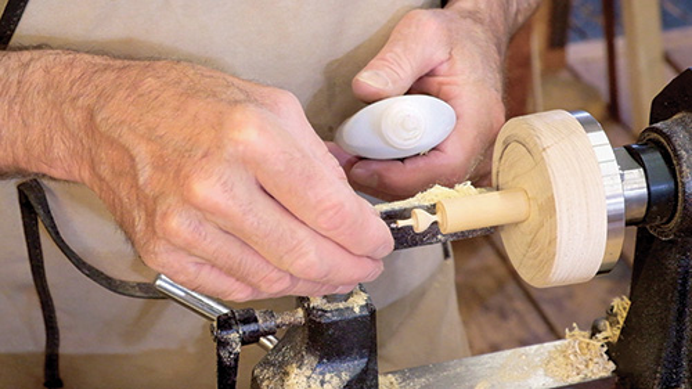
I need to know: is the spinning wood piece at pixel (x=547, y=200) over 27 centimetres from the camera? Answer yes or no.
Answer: Yes.
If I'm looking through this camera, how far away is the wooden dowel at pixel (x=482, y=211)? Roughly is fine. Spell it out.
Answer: Sixty-seven centimetres.
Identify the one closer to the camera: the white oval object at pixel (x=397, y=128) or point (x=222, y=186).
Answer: Point (x=222, y=186).
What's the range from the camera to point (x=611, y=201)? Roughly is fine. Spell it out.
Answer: Sixty-four centimetres.
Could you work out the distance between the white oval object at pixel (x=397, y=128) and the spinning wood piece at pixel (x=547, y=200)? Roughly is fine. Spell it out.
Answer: Twelve centimetres.
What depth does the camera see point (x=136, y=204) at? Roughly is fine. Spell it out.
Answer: Sixty-six centimetres.
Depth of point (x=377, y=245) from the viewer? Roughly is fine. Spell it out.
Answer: Sixty-six centimetres.
